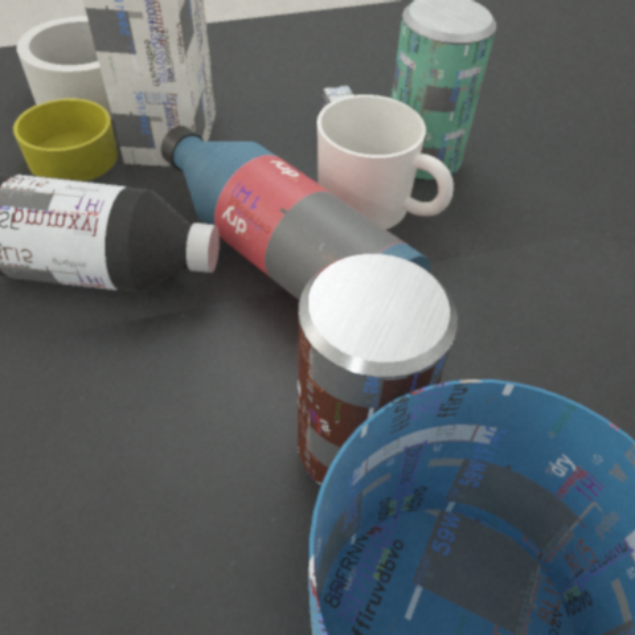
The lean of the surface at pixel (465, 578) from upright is 90 deg.
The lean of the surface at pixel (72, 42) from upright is 0 deg.
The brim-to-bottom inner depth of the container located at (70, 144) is 3 cm.
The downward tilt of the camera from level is 51 deg.
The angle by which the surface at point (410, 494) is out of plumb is 3 deg.
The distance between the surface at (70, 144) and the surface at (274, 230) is 24 cm.
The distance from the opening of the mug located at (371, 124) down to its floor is 6 cm.
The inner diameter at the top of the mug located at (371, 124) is 7 cm.
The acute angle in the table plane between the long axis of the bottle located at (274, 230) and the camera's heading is 47 deg.
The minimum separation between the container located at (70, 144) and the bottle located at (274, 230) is 5 cm.
